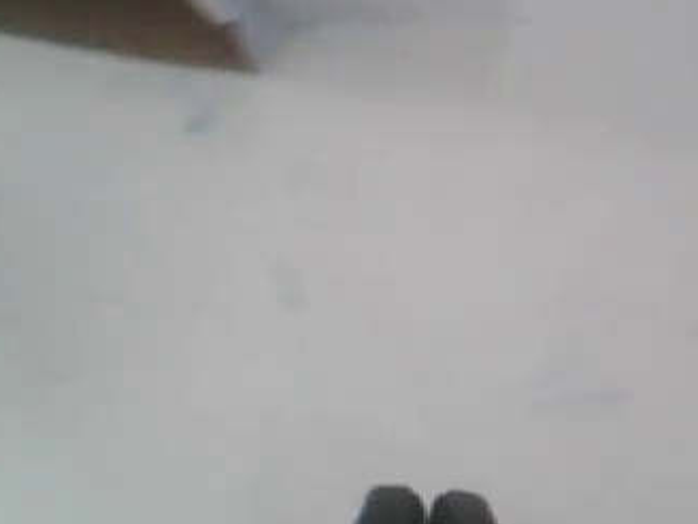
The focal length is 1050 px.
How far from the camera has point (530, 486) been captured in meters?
0.316

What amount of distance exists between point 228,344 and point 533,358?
0.097 metres

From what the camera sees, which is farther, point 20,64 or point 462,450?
point 20,64

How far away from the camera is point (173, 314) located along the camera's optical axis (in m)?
0.342

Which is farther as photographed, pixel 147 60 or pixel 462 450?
pixel 147 60

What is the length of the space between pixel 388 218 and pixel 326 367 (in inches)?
2.14

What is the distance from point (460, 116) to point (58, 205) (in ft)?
0.452

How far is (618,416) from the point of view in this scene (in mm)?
321

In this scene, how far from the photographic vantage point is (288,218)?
0.351 m

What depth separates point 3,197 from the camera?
0.360 metres

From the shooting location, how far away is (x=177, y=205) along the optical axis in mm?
355

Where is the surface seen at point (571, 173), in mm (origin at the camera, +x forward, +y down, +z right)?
(350, -30, 75)

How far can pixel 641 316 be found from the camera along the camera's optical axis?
1.087 ft

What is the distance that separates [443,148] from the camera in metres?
0.356

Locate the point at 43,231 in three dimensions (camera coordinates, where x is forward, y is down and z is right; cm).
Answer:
(35.5, -1.0, -10.0)

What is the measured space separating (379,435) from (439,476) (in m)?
0.022

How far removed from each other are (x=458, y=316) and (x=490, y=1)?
11.8 cm

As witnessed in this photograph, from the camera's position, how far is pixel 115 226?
354 millimetres

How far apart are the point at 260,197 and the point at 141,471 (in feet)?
0.317

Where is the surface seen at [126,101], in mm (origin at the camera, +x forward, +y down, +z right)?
(369, -55, -76)
